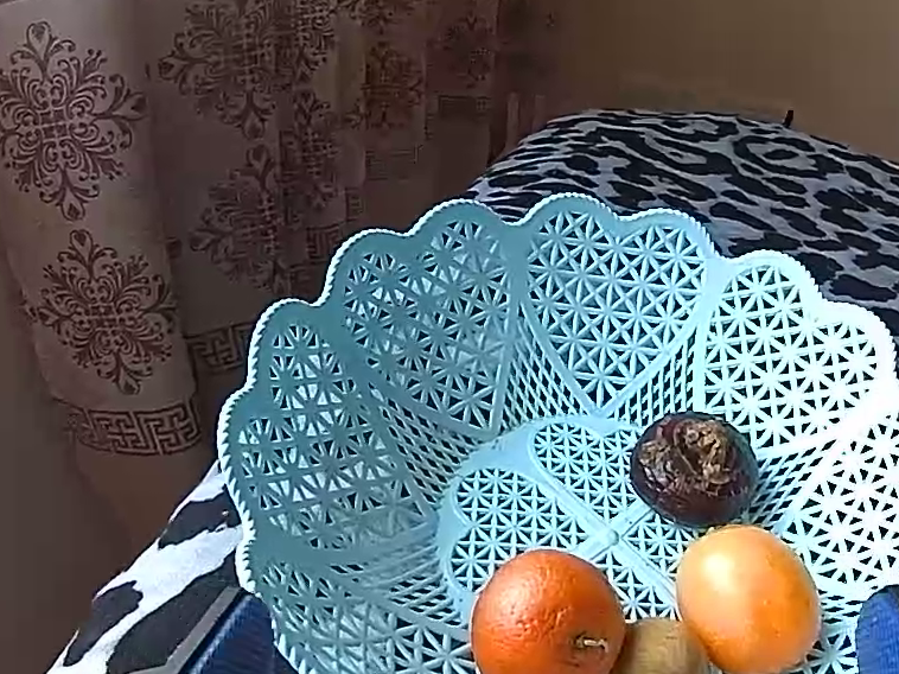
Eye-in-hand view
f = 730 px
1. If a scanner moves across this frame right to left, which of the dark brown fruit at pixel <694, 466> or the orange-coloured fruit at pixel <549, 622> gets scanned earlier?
the dark brown fruit
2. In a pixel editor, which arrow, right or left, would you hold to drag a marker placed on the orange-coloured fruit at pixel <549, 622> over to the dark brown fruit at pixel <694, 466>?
right
